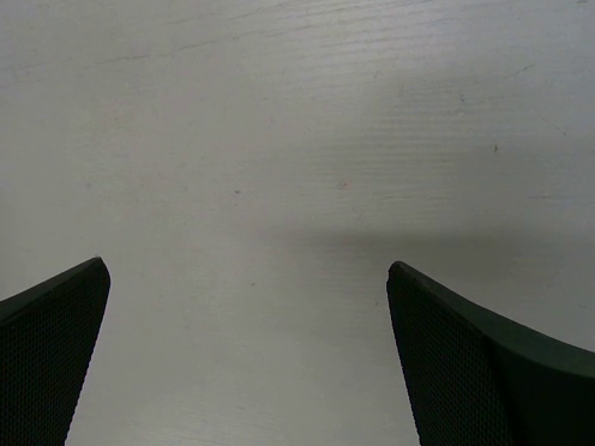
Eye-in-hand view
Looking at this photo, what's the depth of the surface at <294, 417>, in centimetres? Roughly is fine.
That's 33 centimetres.
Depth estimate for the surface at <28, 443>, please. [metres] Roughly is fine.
It's 0.10 metres away.
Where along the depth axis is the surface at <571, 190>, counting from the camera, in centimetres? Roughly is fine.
About 23 centimetres.
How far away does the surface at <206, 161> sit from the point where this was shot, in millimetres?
That's 284 millimetres.
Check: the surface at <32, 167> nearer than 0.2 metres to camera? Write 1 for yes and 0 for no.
0
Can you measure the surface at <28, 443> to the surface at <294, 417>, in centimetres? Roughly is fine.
Best guess: 26 centimetres.
